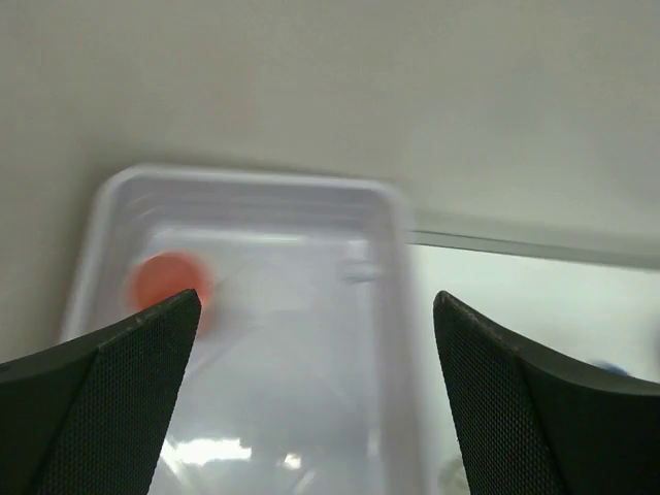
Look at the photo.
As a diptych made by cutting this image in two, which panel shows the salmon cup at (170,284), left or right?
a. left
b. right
a
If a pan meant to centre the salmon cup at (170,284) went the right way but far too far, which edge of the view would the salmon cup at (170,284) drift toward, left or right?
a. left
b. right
b
